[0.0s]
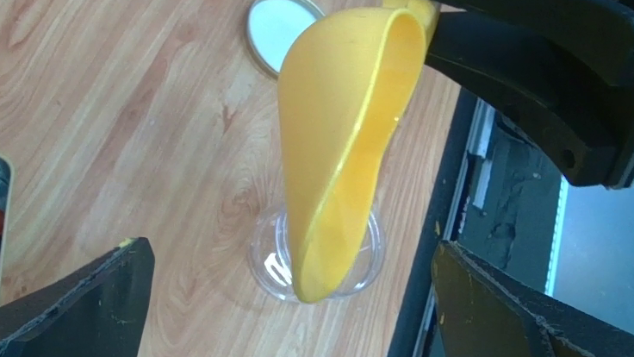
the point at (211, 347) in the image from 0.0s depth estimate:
15 inches
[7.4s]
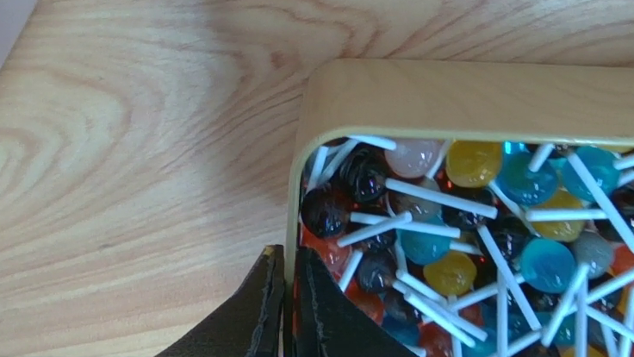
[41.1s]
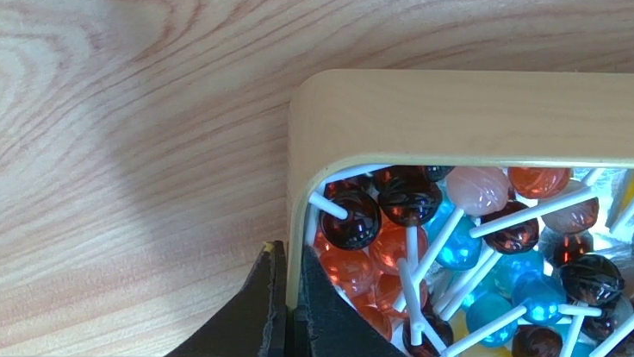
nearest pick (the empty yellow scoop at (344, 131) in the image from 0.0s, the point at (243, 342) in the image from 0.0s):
the empty yellow scoop at (344, 131) in the image from 0.0s
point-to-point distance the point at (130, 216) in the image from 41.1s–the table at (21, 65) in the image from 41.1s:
2 inches
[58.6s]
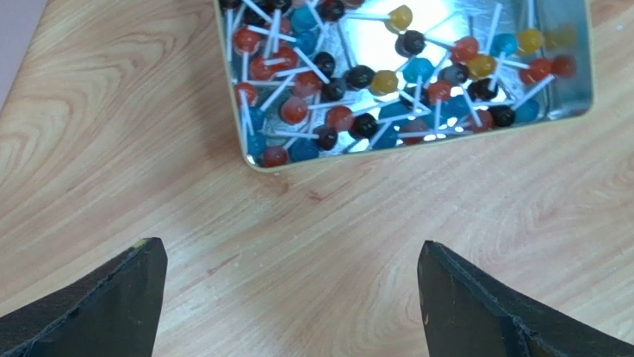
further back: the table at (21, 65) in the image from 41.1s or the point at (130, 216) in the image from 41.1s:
the point at (130, 216) in the image from 41.1s
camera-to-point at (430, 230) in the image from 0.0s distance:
21 inches
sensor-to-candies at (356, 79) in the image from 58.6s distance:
13 inches
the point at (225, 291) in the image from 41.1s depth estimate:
7 inches
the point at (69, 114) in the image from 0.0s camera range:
15 inches
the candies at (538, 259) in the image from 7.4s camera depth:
6 inches
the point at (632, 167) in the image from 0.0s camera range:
9 inches
